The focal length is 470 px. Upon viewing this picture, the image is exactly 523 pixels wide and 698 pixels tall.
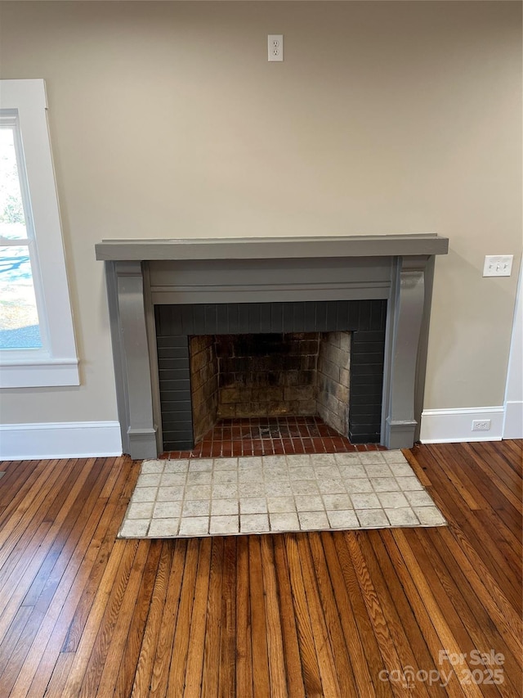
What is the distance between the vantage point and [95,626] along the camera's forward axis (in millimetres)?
1732

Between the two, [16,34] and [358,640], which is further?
[16,34]

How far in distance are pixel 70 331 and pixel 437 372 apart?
2.18m

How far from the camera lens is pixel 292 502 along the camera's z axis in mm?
2387

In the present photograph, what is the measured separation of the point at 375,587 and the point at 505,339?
5.73 feet

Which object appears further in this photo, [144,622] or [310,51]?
[310,51]

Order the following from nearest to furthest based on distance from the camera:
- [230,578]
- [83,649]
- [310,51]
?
1. [83,649]
2. [230,578]
3. [310,51]

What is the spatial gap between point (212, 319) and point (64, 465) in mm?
1228

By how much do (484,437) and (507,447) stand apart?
0.46ft

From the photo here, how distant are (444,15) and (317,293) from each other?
1.51m

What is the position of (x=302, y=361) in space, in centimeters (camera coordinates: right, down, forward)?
(29, 9, 333)

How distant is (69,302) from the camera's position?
104 inches

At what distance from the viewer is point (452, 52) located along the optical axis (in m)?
2.40

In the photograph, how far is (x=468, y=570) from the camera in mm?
1970

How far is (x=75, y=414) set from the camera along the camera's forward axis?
282 centimetres

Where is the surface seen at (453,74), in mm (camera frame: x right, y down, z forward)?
(984, -1409, 2430)

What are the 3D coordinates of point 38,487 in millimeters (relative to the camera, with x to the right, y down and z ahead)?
(-1218, 756, 2590)

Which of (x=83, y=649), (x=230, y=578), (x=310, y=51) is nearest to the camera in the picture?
(x=83, y=649)

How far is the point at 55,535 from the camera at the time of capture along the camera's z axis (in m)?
2.22

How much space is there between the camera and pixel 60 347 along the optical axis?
8.86ft

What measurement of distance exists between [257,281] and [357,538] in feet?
4.61

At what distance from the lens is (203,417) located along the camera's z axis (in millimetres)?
3131

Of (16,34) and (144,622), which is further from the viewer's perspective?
(16,34)
